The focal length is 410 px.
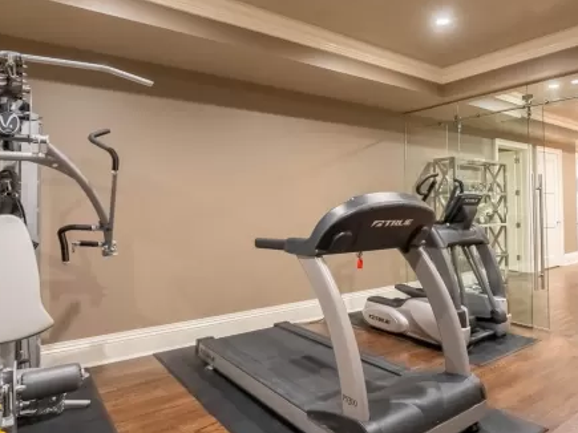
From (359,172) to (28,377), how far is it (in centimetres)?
369

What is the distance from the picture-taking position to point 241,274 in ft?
13.8

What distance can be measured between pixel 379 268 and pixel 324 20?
10.0 feet

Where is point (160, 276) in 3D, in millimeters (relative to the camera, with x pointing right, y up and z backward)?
(-1076, -514, -3823)

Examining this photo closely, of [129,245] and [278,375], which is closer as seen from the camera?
[278,375]

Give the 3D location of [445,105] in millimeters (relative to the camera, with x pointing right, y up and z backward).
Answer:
(1956, 1376, -4805)

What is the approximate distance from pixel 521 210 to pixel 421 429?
416 centimetres

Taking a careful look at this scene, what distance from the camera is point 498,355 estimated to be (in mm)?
3115

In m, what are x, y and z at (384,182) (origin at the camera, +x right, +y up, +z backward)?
(1.26, 0.44, -5.19)

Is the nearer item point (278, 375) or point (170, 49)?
point (278, 375)

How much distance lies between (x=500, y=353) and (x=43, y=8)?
4.05 meters

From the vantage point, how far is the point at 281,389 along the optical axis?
8.12 feet

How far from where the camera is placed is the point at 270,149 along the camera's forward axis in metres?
4.34

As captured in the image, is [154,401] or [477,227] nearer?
[154,401]

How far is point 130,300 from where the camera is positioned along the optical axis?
3.71 m

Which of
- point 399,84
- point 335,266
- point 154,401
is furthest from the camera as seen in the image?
point 335,266

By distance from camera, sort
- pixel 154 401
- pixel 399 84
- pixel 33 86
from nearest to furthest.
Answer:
1. pixel 154 401
2. pixel 33 86
3. pixel 399 84

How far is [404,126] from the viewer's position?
17.9 feet

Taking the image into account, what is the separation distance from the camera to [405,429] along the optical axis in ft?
5.92

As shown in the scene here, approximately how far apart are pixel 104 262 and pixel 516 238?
4816 mm

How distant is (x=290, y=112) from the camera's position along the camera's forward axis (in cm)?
445

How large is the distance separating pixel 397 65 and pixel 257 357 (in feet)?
10.2

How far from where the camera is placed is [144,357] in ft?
12.0
